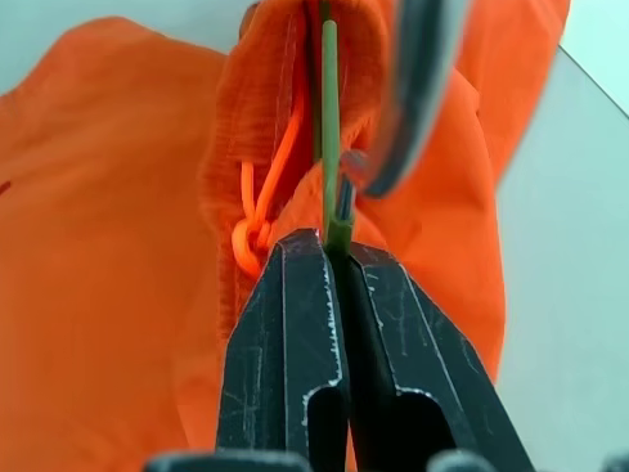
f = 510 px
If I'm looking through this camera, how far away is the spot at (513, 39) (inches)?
11.5
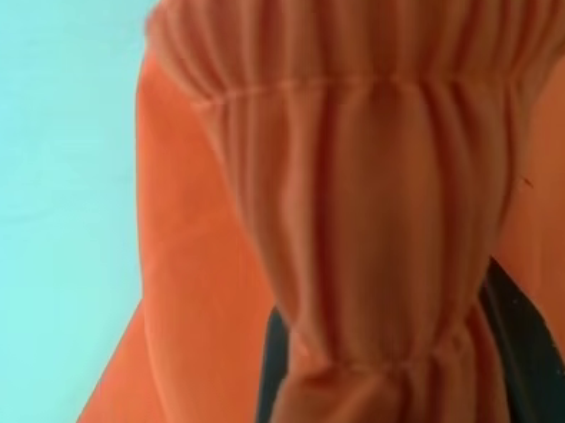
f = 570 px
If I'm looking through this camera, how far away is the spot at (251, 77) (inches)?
2.6
